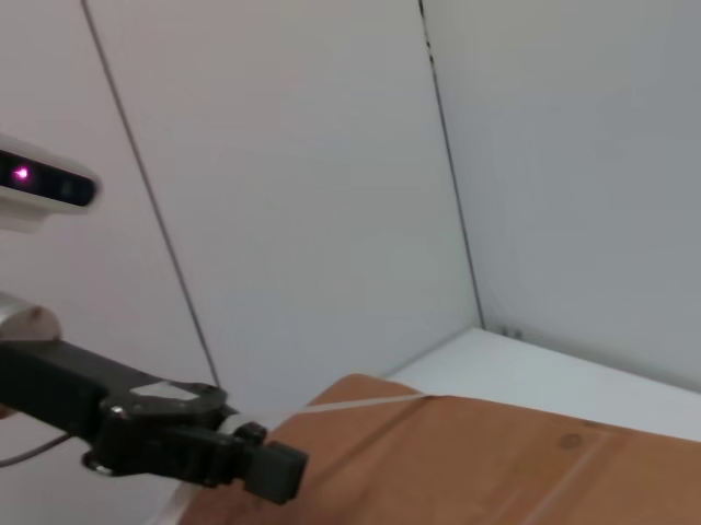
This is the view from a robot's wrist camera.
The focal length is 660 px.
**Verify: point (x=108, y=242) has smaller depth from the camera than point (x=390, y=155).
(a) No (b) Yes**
b

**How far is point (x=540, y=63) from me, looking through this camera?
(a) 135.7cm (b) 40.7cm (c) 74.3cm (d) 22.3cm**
c

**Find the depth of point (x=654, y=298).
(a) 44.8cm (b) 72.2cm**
b

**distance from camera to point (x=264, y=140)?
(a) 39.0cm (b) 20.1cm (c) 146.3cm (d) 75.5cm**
d

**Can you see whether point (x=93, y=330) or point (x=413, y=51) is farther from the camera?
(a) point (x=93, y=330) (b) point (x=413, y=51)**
b

